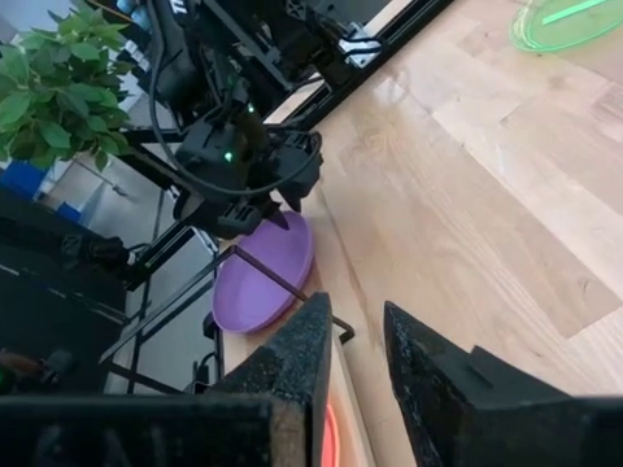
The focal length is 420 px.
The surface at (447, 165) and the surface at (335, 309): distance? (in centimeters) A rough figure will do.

Best guess: 21 cm.

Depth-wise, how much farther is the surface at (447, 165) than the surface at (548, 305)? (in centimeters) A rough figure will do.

Close to 16 cm.

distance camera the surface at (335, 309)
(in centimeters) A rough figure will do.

Around 49 cm.

